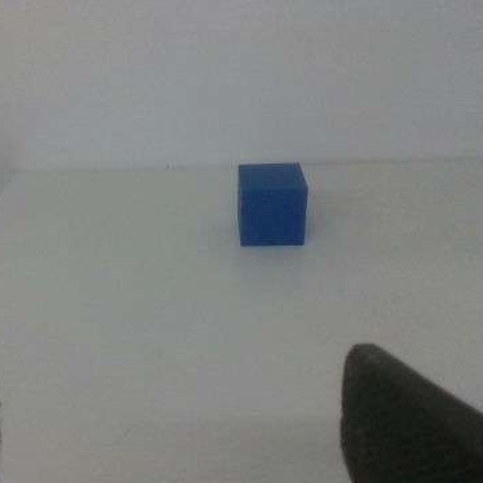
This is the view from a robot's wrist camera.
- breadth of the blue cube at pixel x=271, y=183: 5.0 centimetres
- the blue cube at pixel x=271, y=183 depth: 45.7 centimetres
